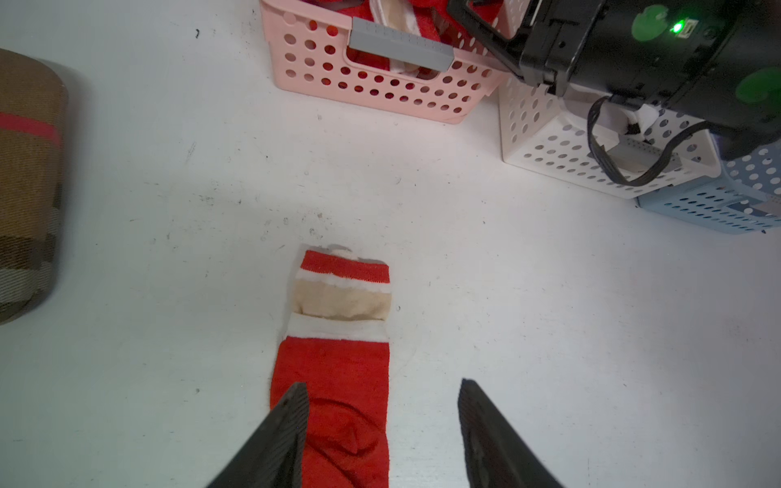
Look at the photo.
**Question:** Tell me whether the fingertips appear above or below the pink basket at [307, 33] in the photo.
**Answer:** Below

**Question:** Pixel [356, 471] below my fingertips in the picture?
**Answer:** Yes

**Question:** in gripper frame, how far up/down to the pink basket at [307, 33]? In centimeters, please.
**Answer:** Up: 12.4 centimeters

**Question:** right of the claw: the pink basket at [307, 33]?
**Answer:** No

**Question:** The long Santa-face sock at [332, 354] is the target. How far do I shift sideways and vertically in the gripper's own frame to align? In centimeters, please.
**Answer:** Left: 3.9 centimeters and down: 7.0 centimeters

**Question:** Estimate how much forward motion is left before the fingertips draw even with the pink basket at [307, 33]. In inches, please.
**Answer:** 6.9 inches

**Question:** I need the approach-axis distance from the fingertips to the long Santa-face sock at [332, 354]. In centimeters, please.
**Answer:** 8.0 centimeters

